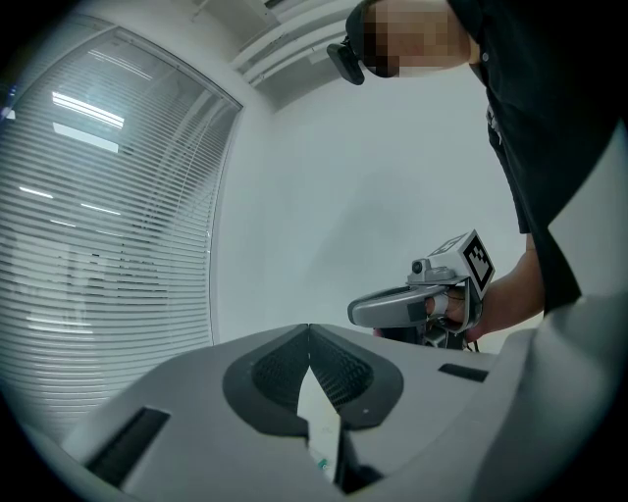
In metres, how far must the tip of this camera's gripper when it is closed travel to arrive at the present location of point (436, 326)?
0.144

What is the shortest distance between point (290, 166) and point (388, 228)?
0.663 meters

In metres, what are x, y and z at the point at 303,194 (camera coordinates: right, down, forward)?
(-0.050, -0.291, 0.731)

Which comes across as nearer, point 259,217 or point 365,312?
point 365,312

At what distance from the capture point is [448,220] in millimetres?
414

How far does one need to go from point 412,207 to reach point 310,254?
18.14 inches

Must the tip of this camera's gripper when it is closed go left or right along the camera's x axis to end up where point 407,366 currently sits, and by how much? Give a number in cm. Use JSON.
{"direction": "right", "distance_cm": 3.1}

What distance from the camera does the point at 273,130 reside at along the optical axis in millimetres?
989

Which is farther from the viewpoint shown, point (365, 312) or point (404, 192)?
point (404, 192)

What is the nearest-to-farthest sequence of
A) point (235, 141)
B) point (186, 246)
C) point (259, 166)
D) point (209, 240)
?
point (186, 246) → point (209, 240) → point (235, 141) → point (259, 166)

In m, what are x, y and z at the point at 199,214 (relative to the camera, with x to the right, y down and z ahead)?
(-0.480, -0.156, 0.526)

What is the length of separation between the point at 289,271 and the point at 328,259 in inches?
8.08

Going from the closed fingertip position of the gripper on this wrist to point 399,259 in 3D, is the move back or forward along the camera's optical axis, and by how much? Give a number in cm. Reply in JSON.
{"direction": "forward", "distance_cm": 37.6}

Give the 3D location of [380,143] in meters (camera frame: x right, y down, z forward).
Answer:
(0.312, -0.504, 0.568)

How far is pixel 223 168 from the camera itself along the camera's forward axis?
632mm

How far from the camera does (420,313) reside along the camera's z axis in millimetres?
122

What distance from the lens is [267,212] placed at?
84.2cm

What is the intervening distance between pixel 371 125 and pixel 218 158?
80.8cm

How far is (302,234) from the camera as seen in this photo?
0.699 meters

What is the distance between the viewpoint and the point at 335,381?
7.6 centimetres

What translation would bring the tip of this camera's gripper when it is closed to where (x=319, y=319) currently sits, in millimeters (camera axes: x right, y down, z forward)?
(17, 239, 491)

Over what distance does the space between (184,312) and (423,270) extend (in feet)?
2.298

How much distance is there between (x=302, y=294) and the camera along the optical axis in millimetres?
655

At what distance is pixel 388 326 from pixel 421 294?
46 mm

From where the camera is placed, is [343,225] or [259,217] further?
[259,217]

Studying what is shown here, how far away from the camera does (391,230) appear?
51.3 centimetres

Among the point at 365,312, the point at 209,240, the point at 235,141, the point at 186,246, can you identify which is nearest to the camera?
the point at 365,312
